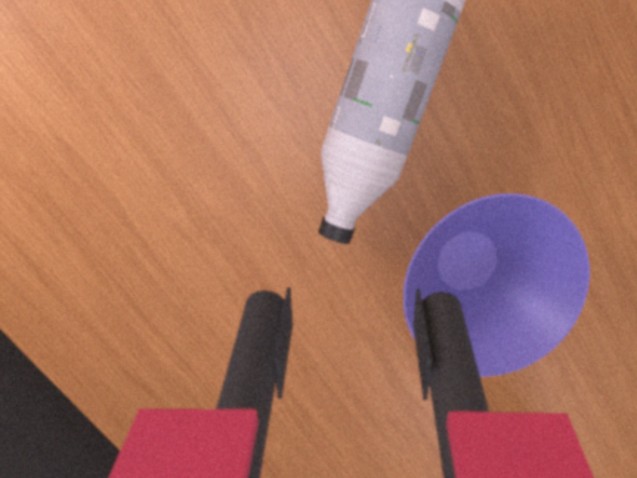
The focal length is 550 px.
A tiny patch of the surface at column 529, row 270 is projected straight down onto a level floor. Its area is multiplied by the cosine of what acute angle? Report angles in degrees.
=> 55
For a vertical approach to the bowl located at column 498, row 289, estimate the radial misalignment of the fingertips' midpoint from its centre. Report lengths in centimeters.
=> 21
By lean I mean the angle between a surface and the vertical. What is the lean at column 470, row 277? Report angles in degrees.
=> 90
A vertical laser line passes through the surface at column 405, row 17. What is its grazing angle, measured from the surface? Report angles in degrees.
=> 70
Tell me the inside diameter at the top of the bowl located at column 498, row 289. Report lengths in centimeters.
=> 16
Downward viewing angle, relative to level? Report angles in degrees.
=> 72
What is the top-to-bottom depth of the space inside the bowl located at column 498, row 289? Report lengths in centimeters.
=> 7
